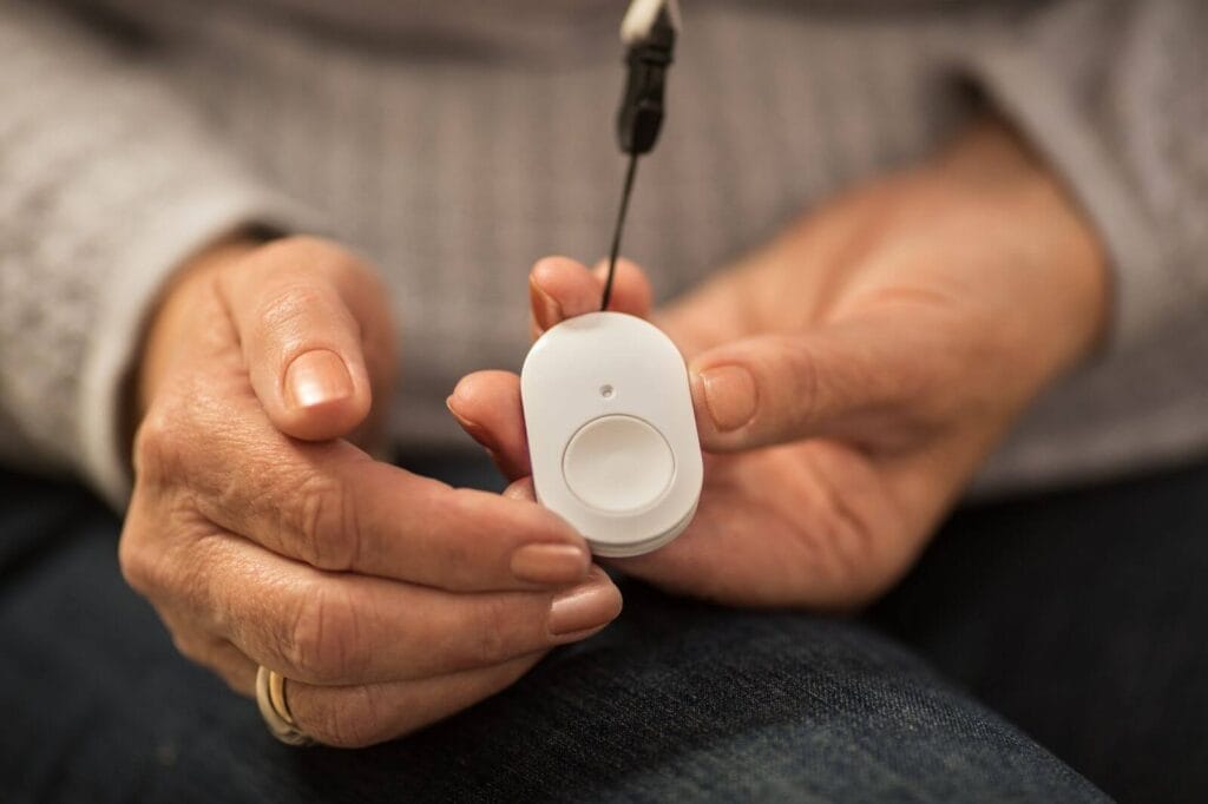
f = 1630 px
Query: How long is the white emergency pendant at pixel (612, 432) in actual size? (in cm) Use a full sentence.
Result: The overall length of the white emergency pendant at pixel (612, 432) works out to 4.2 centimetres.
Query: Depth estimate for the white emergency pendant at pixel (612, 432), please. (in cm) Use a full sentence.
Result: By my estimate, the white emergency pendant at pixel (612, 432) is 28.3 centimetres from the camera.
Query: How far should the jaws open to grab the white emergency pendant at pixel (612, 432)? (in cm) Tell me briefly.
Result: The white emergency pendant at pixel (612, 432) measures 2.8 centimetres across.
